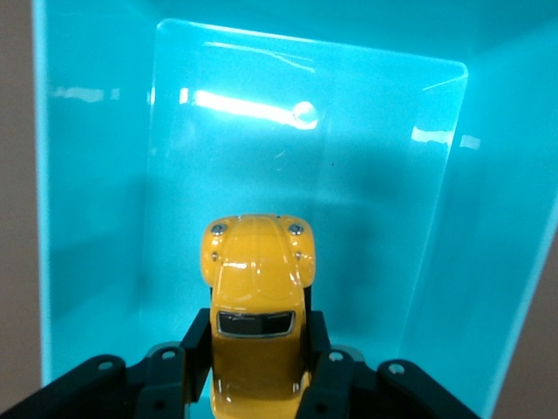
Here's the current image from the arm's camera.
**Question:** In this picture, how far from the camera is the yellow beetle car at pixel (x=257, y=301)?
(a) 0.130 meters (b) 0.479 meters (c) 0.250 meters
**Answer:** a

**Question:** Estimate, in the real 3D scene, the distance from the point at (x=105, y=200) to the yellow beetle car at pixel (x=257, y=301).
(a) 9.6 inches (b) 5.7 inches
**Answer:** b

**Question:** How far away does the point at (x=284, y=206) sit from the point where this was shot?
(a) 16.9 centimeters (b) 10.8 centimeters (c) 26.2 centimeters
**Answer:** c

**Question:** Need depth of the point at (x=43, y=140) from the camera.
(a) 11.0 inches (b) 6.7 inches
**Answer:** b

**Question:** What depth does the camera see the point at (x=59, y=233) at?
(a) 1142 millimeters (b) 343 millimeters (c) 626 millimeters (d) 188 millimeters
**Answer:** d

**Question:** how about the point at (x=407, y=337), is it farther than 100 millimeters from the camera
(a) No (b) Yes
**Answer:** b

